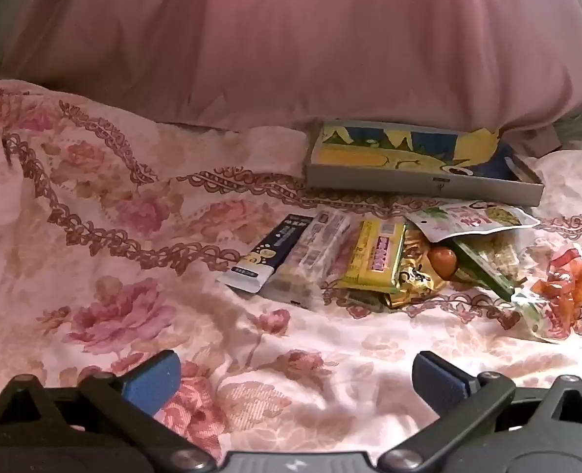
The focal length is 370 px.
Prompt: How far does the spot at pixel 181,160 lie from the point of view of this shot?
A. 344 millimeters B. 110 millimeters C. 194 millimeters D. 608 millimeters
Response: D.

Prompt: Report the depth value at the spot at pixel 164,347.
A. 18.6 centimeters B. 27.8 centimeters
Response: B.

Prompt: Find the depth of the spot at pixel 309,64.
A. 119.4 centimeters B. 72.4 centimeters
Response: B.

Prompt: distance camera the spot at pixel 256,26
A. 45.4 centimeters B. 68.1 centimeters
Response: B.

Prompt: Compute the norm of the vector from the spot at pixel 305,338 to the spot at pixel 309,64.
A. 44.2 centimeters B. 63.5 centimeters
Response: B.

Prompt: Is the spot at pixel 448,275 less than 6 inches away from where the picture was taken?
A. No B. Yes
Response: A.

